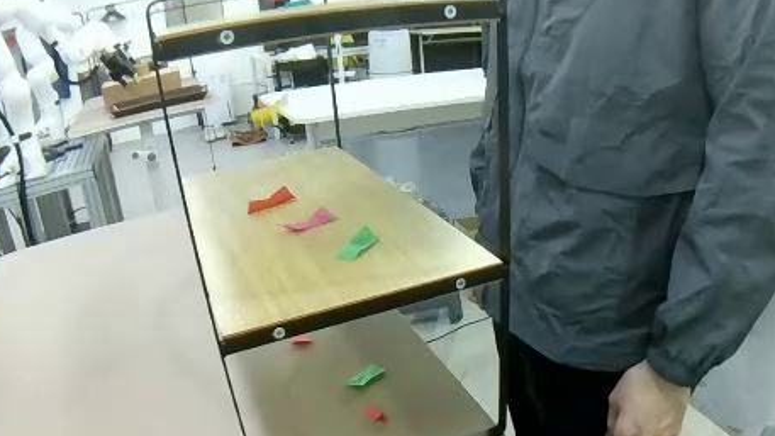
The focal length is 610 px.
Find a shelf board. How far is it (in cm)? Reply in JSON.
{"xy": [268, 277], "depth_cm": 43.8}
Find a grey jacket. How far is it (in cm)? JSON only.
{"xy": [672, 2], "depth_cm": 41.9}
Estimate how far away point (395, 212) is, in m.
0.53
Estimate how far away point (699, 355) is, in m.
0.48
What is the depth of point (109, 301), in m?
0.78
